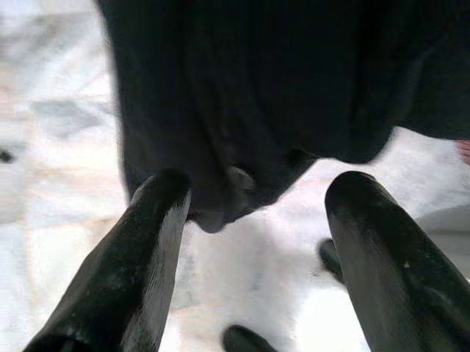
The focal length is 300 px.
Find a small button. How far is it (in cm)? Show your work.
Position in the image: (242, 175)
Opposite edges: (229, 167), (252, 190)
Span in pixels = sqrt((252 - 229)^2 + (190 - 167)^2) = 33 px
Real span: about 1.5 cm
Depth = focal length * real span / span in pixels = 300 * 1.5 / 33 = 13.6 cm
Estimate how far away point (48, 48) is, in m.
0.841
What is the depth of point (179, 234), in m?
0.090
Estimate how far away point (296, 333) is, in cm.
64.1
